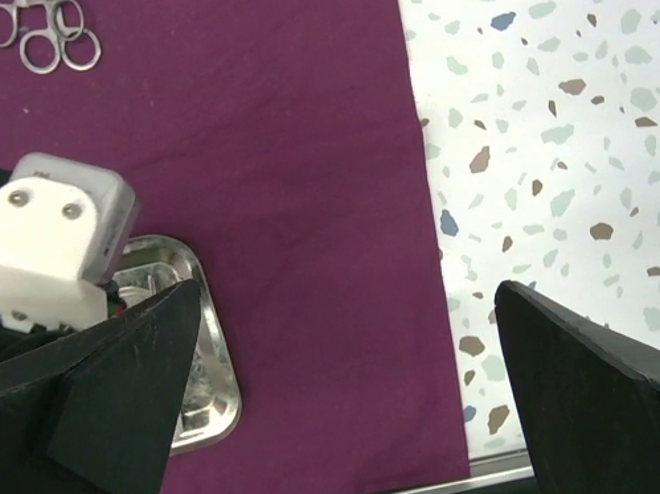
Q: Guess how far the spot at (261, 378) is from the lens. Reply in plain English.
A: Approximately 0.405 metres.
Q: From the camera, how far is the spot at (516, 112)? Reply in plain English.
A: It's about 0.383 metres away.
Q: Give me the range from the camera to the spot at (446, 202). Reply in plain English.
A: About 0.392 metres.
